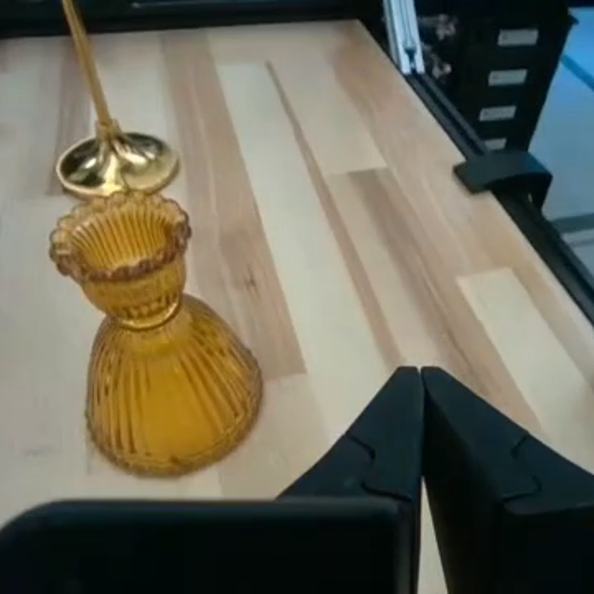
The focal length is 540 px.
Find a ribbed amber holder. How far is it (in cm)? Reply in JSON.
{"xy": [174, 373], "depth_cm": 19.6}
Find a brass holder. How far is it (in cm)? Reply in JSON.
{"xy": [117, 162], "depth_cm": 32.2}
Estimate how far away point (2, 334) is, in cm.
24.7
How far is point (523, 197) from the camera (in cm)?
34.9
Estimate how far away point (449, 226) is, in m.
0.323
